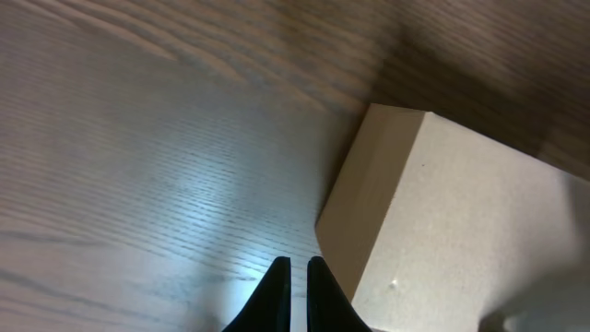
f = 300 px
Which one's nearer, point 53,82 or point 411,120? Point 411,120.
Which one's nearer, point 237,303 or point 253,128? Point 253,128.
Checking: how far is point 264,98 from my camera right now in centimeters? 25.7 cm.
Point 324,197 is how far from the camera in centimeters? 28.9 cm.
Guess how far point 359,115 is from the lens. Use centimeters. 27.1 cm.
